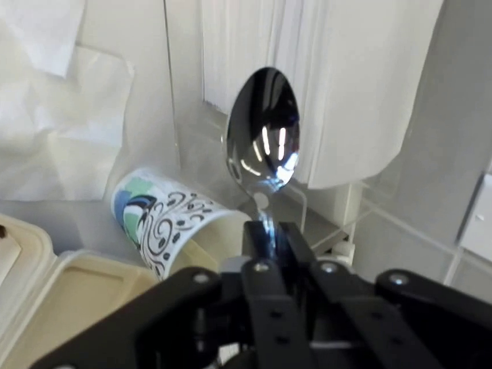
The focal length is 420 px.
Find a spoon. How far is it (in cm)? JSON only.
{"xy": [262, 127], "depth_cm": 18.2}
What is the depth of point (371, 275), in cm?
46.3
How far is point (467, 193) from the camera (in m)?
0.347
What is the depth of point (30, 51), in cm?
27.7
